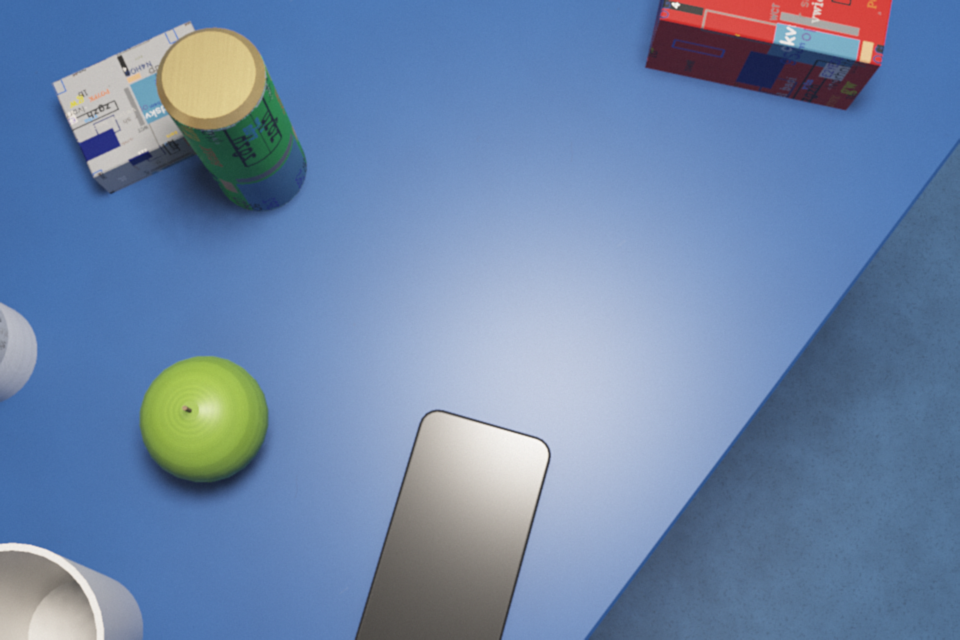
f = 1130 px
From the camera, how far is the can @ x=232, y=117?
539 millimetres
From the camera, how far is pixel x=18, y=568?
562 millimetres
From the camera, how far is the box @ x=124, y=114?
649 millimetres
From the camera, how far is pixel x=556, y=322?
651 millimetres
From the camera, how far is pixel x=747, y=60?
646 millimetres
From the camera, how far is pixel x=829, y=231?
662 millimetres
